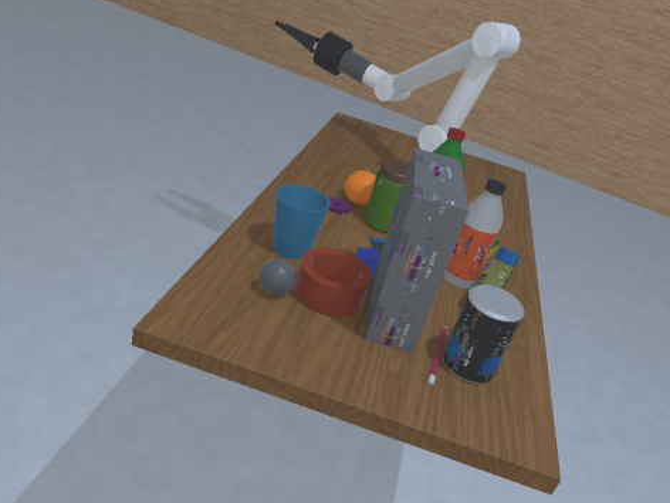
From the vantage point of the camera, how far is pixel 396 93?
53.30 inches

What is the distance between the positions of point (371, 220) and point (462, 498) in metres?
0.775

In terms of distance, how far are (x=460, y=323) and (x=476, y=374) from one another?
0.226 ft

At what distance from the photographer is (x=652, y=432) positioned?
5.978ft

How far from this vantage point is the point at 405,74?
1.297m

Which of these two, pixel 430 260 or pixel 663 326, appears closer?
pixel 430 260

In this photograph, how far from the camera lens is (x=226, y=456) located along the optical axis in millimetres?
1394

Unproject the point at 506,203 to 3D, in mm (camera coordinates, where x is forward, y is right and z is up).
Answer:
(1351, 383, 107)

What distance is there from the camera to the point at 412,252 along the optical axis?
29.04 inches

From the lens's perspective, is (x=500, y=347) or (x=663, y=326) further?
(x=663, y=326)

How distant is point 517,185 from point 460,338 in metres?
0.806

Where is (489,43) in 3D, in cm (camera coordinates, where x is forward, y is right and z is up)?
(103.8, 26.6, 35.9)

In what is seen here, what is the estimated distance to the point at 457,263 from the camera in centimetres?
97.3

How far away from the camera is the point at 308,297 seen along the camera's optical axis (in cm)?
83.4

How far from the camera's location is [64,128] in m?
2.641

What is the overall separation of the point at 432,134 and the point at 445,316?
0.411m

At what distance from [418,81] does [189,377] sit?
3.031 ft

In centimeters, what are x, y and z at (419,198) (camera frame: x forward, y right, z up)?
(70.2, 9.8, 6.2)

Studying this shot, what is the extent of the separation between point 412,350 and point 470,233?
0.774 ft

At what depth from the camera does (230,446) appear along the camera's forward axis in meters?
1.420
